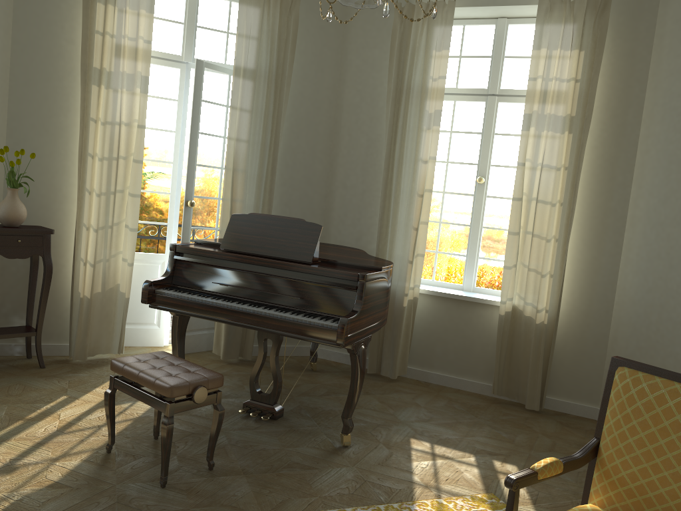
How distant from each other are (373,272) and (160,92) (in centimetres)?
301

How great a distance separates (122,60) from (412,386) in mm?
3723

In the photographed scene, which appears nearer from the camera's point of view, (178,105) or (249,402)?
(249,402)

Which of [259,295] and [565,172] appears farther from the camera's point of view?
[565,172]

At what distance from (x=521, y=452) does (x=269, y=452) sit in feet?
5.71

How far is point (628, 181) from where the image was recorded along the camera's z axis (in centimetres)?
477

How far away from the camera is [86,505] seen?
9.33 ft

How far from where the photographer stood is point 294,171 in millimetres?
5679

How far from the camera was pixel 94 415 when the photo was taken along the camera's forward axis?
12.8 ft

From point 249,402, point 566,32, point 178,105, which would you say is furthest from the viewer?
point 178,105

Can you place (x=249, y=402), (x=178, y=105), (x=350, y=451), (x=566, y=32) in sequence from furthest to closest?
(x=178, y=105) → (x=566, y=32) → (x=249, y=402) → (x=350, y=451)

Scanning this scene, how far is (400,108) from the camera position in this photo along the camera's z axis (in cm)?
535

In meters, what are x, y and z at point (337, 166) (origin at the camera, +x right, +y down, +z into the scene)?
(-0.03, -0.88, 5.77)

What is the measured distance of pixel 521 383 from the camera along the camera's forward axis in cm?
504

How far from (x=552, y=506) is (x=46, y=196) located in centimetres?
442

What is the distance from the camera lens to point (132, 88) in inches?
193

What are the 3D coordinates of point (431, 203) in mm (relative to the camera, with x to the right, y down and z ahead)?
(890, -508, 5741)

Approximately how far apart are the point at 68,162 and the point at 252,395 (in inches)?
99.8

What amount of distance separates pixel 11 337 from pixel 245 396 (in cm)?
187

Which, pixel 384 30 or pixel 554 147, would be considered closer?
pixel 554 147

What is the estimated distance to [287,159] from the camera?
5.64 m

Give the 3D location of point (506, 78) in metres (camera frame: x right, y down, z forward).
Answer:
(1.52, -1.62, 5.42)

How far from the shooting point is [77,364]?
4910 millimetres
